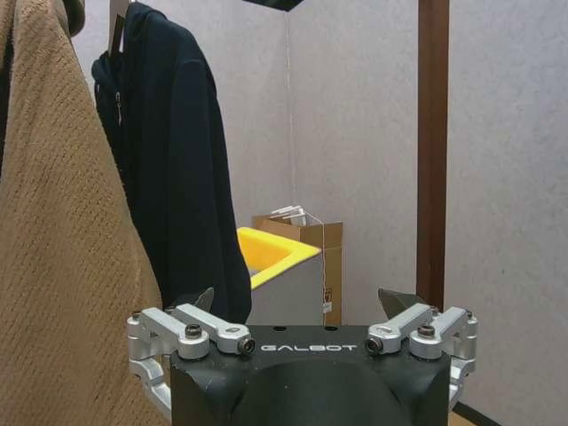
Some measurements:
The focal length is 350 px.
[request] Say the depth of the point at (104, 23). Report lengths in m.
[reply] Approximately 1.69 m.
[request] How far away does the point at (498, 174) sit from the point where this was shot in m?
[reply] About 1.11 m.
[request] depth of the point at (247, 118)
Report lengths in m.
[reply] Looks like 2.04 m.
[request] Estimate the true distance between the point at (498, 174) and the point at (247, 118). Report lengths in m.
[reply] roughly 1.36 m
